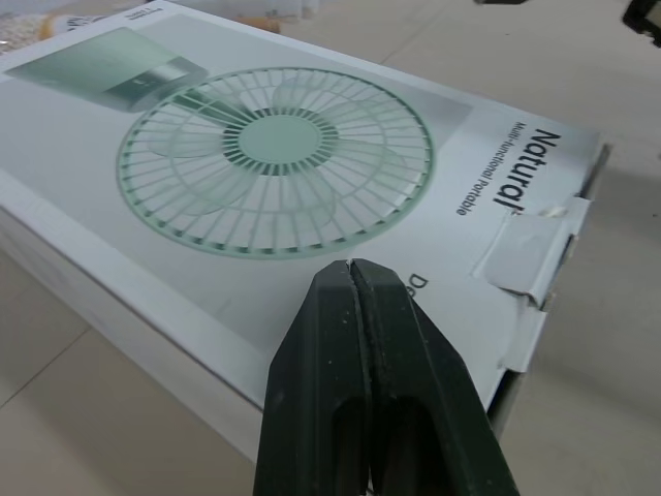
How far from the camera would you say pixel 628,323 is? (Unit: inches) 7.3 inches
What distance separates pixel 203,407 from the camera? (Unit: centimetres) 13.4 centimetres
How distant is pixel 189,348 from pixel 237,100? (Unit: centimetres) 10.9 centimetres
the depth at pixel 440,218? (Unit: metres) 0.124 metres
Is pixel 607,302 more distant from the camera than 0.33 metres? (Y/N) N
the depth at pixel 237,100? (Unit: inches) 6.5 inches
